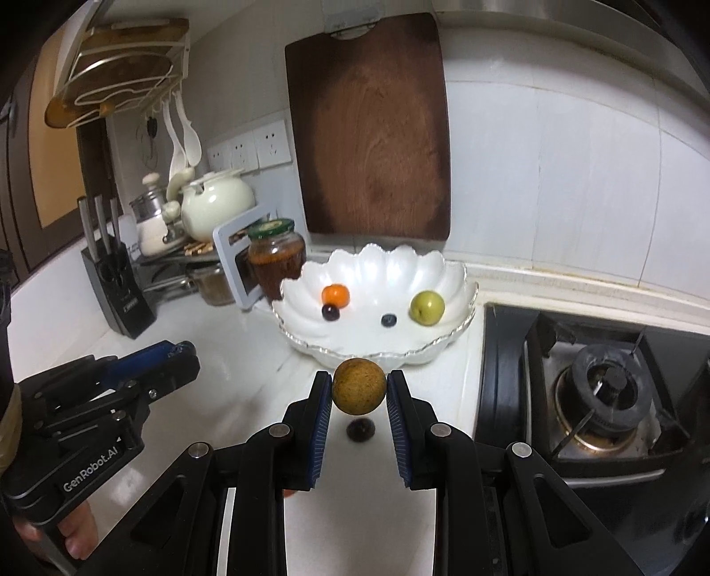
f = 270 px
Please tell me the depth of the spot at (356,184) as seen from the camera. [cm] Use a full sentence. The camera is separated from the spot at (356,184) by 42.9 centimeters.
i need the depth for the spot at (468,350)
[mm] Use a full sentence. Looking through the camera, the spot at (468,350) is about 342 millimeters away.
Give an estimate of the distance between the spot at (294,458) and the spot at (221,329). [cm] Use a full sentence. From the spot at (294,458) to the spot at (221,329) it is 44.9 centimeters.
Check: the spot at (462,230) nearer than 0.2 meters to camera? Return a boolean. False
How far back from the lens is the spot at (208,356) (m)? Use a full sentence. The range from the camera to the spot at (208,356) is 0.393 meters.
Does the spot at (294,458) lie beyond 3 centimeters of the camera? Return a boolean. True
